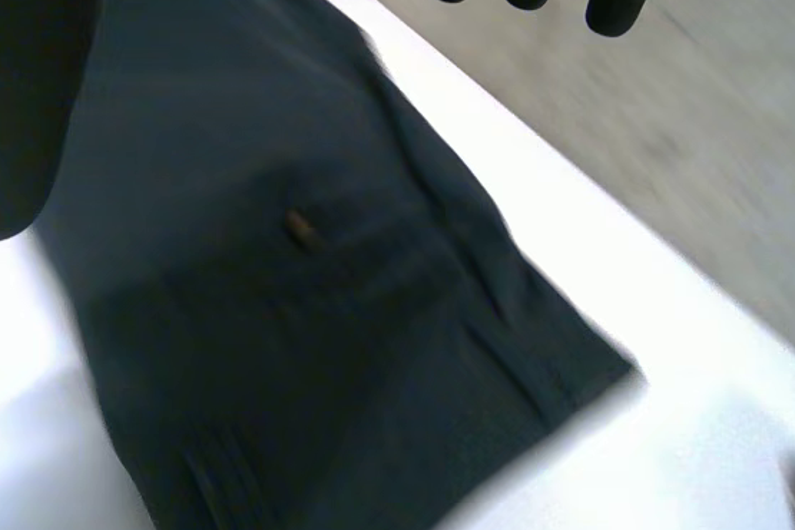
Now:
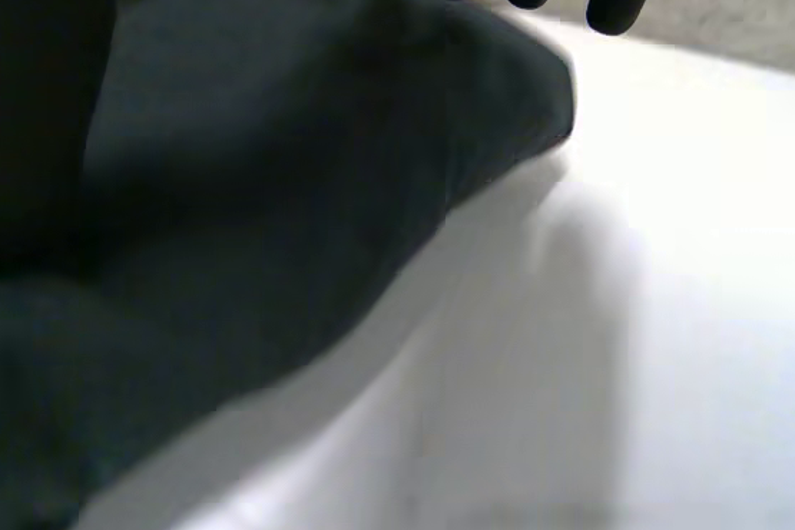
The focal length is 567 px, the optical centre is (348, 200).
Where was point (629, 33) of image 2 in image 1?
[574, 161]
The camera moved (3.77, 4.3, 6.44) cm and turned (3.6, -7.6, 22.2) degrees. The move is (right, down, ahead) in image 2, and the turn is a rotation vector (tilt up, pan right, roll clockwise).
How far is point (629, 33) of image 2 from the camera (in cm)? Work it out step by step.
In image 1: (574, 161)
Lens distortion: small
Corrected for the turn = (574, 161) rotated by (-3.6, 7.6, -22.2) degrees = (635, 93)
Shift in y = 93 − 33 = 60 px
Pixels from centre = 93 − 200 = -107 px
Depth = (focal length × move down − pixels from centre × move ahead) / shift = (567 × 4.3 − (-107) × 6.44) / 60 = (2438.1 − (-689.08)) / 60 = 3127.18 / 60 = 52.1 cm
